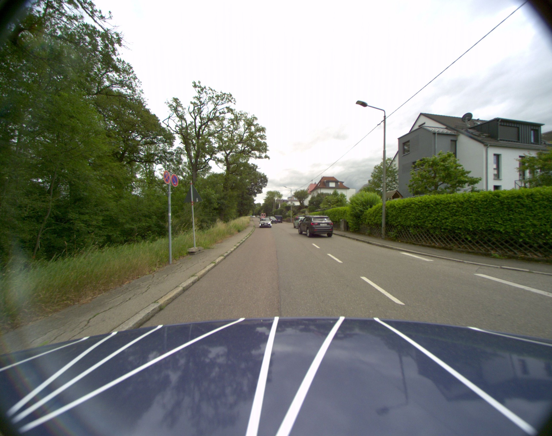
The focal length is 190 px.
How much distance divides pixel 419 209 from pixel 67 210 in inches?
778

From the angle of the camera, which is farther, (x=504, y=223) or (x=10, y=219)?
(x=504, y=223)

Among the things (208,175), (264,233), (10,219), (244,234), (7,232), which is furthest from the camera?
(208,175)

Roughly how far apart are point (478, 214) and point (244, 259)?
9.07 m

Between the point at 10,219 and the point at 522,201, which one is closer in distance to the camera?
the point at 10,219

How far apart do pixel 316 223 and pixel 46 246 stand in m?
16.0

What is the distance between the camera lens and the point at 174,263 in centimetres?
676

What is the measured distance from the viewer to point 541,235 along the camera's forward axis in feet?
20.3

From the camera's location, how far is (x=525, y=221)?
642 cm

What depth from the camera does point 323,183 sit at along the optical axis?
57334 mm

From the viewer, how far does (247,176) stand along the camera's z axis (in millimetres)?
31657

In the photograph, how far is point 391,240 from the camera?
1106cm

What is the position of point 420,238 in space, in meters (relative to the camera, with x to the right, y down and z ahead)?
(7.26, 0.92, 9.80)

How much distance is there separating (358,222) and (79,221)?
18795mm

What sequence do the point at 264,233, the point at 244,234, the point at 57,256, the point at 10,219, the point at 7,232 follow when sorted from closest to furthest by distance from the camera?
the point at 10,219
the point at 7,232
the point at 57,256
the point at 244,234
the point at 264,233

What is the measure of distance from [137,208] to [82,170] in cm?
1000

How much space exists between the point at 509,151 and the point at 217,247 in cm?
2691

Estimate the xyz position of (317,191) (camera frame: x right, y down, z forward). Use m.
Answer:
(12.42, -8.65, 58.95)

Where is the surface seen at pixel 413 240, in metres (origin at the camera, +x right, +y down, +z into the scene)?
(6.86, 1.04, 9.73)

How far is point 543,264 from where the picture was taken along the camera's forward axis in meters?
6.06

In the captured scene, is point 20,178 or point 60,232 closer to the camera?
point 20,178

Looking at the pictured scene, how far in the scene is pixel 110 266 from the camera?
14.1 ft

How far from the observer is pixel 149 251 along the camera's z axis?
21.0ft
